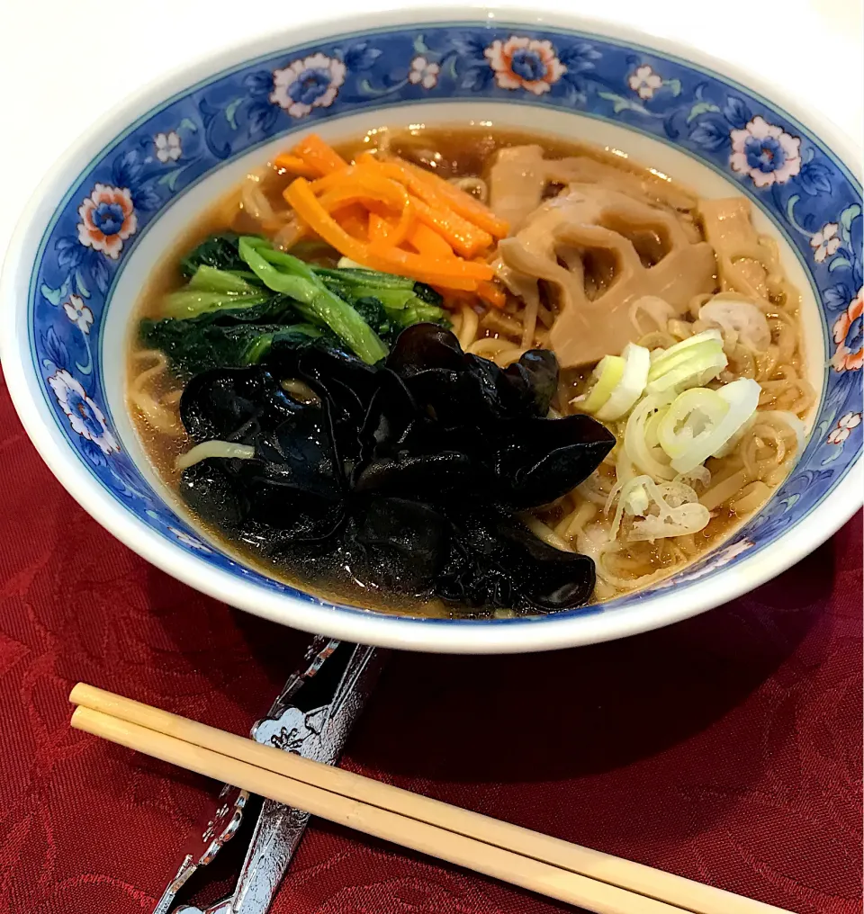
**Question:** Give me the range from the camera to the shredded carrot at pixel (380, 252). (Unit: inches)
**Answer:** 10.8in from the camera.

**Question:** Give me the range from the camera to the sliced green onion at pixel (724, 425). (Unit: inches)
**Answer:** 9.2in from the camera.

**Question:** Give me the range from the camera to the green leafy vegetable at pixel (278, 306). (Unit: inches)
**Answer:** 10.4in from the camera.

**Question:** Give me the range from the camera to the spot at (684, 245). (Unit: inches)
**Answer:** 10.7in from the camera.

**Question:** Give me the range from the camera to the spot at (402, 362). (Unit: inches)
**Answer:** 9.3in from the camera.

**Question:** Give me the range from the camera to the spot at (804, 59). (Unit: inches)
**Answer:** 13.4in from the camera.

